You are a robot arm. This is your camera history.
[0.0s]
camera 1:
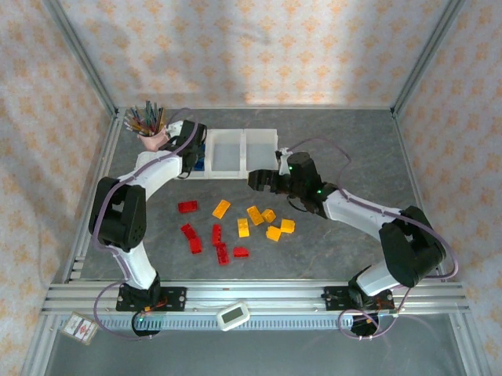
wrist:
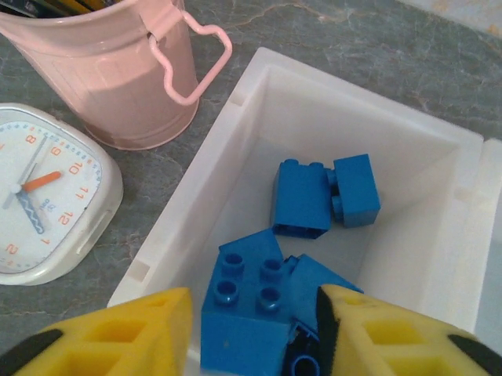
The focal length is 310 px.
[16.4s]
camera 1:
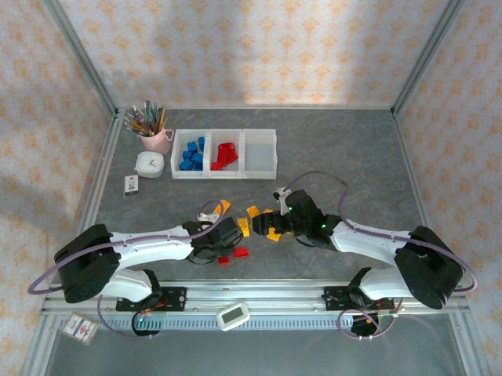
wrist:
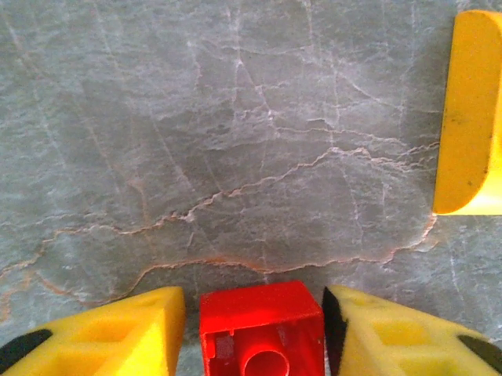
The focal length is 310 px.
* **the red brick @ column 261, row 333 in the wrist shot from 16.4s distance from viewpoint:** 81 mm.
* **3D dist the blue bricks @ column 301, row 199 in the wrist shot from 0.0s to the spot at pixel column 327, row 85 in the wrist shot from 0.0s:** 64 mm.
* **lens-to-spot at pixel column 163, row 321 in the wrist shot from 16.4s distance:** 78 mm.
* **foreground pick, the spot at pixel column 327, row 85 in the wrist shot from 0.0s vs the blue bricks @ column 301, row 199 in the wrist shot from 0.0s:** The spot at pixel column 327, row 85 in the wrist shot from 0.0s.
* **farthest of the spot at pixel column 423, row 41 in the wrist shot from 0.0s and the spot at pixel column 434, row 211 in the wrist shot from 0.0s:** The spot at pixel column 423, row 41 in the wrist shot from 0.0s.
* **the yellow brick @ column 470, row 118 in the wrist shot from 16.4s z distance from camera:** 90 mm.
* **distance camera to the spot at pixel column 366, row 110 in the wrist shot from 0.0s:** 154 mm.
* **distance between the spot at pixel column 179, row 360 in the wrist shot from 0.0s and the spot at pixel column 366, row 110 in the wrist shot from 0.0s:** 136 mm.
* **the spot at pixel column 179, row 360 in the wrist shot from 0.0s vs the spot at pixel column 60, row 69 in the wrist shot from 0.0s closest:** The spot at pixel column 179, row 360 in the wrist shot from 0.0s.
